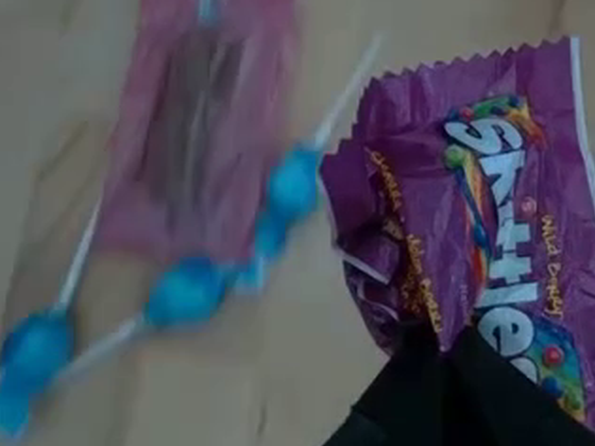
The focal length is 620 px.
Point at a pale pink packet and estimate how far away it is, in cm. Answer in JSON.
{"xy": [169, 218], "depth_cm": 22.1}
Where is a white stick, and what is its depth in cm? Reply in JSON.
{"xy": [329, 118], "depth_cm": 22.9}
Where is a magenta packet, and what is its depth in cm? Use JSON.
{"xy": [459, 176], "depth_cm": 10.2}
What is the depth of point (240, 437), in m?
0.215
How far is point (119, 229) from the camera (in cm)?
22.1
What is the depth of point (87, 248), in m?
0.220
